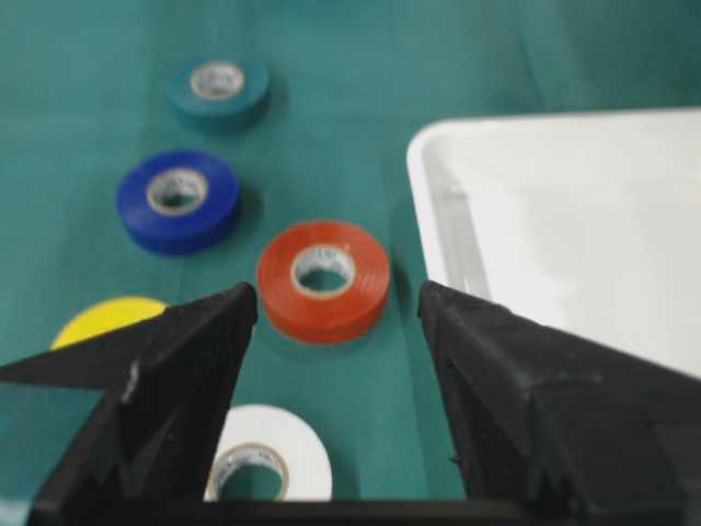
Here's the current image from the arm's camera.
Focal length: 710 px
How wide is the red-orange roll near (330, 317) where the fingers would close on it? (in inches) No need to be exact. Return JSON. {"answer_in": 3}
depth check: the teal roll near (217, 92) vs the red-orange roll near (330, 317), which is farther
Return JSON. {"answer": "teal roll"}
